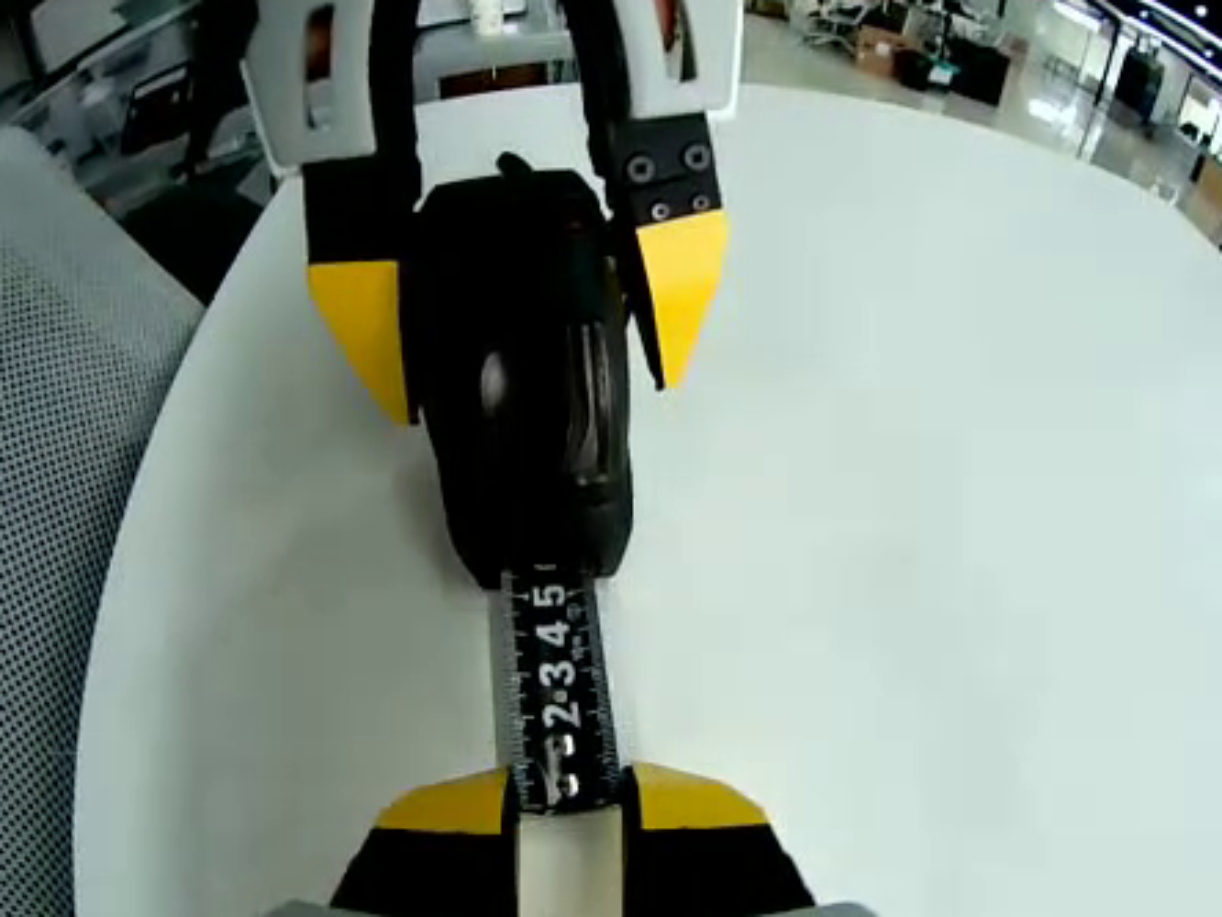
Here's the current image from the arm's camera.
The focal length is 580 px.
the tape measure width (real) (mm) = 24
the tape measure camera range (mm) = 120
